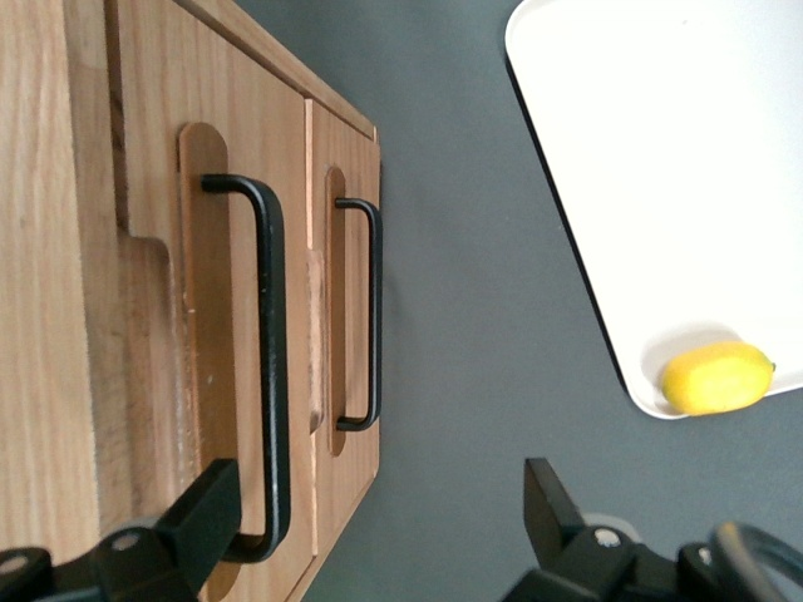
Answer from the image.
### Lateral offset, tool tip to the tray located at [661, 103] (mm)? Tell me briefly.
Roughly 221mm to the right.

### How much more forward travel do the fingers need to be level with the black handle located at [249, 548] (mm)? Tell me briefly.
Roughly 50mm ahead of the tips.

### How far left/right must the TCP travel to sit in line with the black handle located at [249, 548] (mm)? Tell me briefly.
My estimate is 61mm to the left.

### From the wrist camera, does the yellow lemon show up left or right of the gripper? Tell me briefly.
Right for the yellow lemon.

### how far do I still have to push forward to be even with the yellow lemon
I need it in mm. Tell me briefly.
Still 219mm.

### In the approach direction, what's the distance between the fingertips and the tray (mm)? Tell me briefly.
Looks like 272mm.

